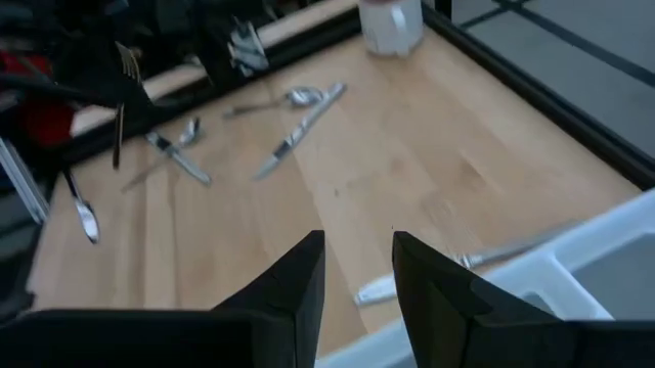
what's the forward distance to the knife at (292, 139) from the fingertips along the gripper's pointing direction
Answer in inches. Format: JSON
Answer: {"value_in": 15.5}
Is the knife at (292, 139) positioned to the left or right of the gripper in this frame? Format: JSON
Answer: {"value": "left"}
